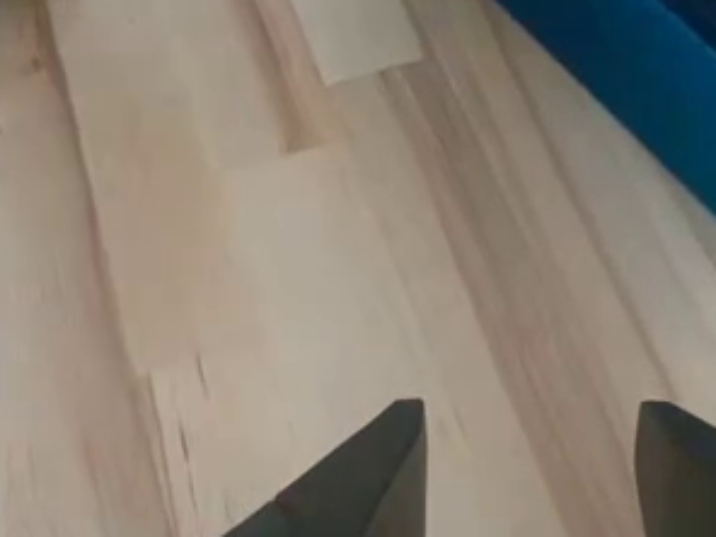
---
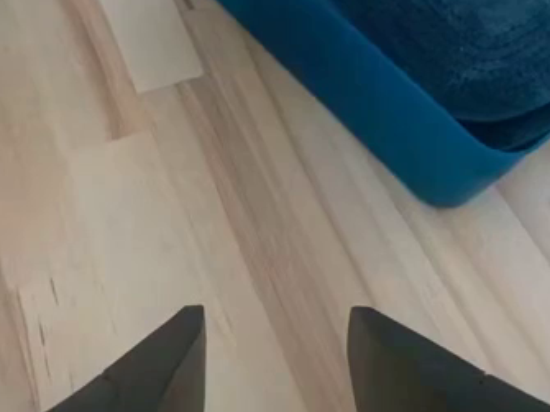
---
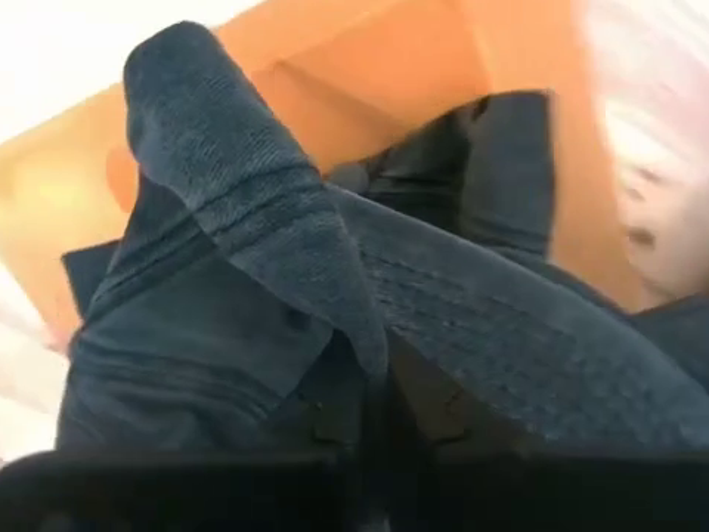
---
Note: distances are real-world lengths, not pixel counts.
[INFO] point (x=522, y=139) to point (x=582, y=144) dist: 1.1 inches
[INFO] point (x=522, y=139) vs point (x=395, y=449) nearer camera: point (x=395, y=449)
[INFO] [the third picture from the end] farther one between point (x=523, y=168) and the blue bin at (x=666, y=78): point (x=523, y=168)
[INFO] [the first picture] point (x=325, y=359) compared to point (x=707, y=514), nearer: point (x=707, y=514)
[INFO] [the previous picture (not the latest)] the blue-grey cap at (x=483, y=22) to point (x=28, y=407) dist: 11.1 inches
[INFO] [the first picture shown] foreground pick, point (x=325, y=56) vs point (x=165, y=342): point (x=165, y=342)
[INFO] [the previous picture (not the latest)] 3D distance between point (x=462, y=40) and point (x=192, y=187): 6.1 inches
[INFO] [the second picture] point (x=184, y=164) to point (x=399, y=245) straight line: 4.8 inches
